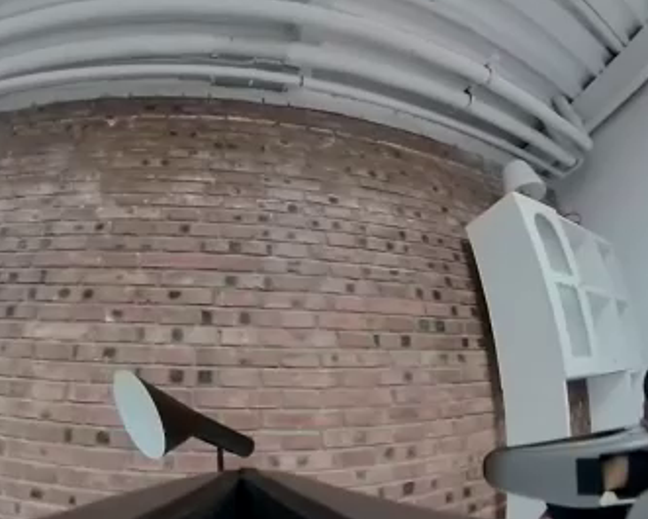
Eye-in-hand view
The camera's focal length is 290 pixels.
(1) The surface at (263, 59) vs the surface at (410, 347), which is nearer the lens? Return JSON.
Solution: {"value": "surface at (410, 347)"}
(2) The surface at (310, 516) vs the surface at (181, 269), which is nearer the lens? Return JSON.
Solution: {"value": "surface at (310, 516)"}
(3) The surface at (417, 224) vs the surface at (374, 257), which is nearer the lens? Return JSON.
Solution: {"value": "surface at (374, 257)"}
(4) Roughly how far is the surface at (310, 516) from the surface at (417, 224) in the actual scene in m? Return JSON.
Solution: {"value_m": 1.297}
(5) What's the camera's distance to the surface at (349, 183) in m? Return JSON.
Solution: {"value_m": 1.247}
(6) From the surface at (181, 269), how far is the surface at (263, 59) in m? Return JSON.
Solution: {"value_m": 0.995}
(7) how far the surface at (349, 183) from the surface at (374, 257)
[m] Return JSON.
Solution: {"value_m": 0.339}
